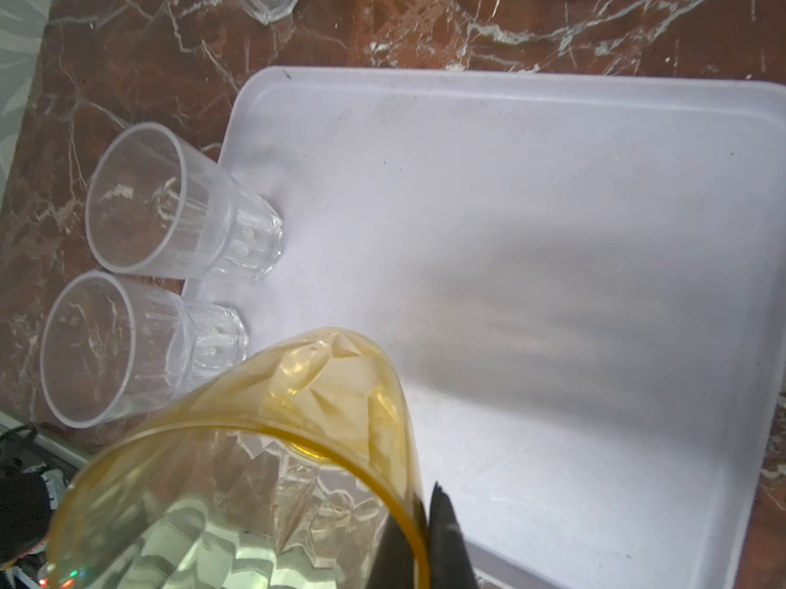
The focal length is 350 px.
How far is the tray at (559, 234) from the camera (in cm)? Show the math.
Actual span ~ 29.9 cm
Edges: (282, 258), (781, 375)
Span in the image = sqrt((781 - 282)**2 + (375 - 258)**2) = 513 px
Depth = focal length * actual span / span in the image = 350 * 29.9 / 513 = 20.4 cm
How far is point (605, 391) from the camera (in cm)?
19.3
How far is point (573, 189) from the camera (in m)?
0.21
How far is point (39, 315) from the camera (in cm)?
38.0
